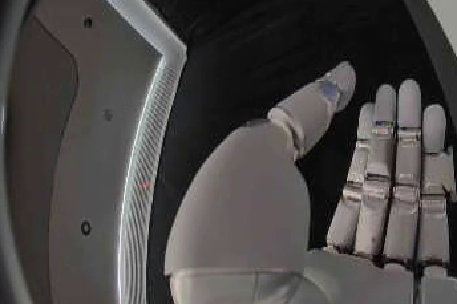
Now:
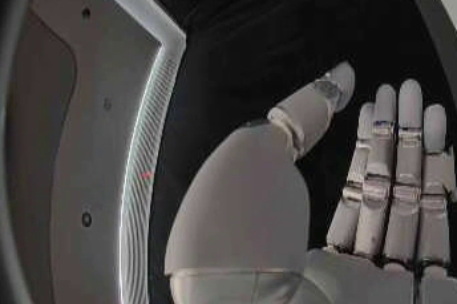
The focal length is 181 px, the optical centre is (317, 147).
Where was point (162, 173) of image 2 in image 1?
[162, 184]
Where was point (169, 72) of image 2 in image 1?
[169, 85]
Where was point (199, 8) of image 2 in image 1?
[200, 21]
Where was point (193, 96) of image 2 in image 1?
[193, 108]
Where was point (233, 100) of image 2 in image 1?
[234, 112]
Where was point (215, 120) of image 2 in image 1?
[216, 132]
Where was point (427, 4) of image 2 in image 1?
[421, 16]
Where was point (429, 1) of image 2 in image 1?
[424, 14]
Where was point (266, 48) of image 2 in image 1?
[266, 61]
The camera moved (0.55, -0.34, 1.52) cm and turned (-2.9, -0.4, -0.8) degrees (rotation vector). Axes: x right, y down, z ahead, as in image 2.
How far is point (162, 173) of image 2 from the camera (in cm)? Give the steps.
In image 1: (162, 184)
Lens distortion: too large to triangulate
Depth by eye ≈ 105.0 cm
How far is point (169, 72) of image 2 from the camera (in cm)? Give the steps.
In image 1: (169, 85)
Lens distortion: too large to triangulate
Depth by eye ≈ 124.9 cm
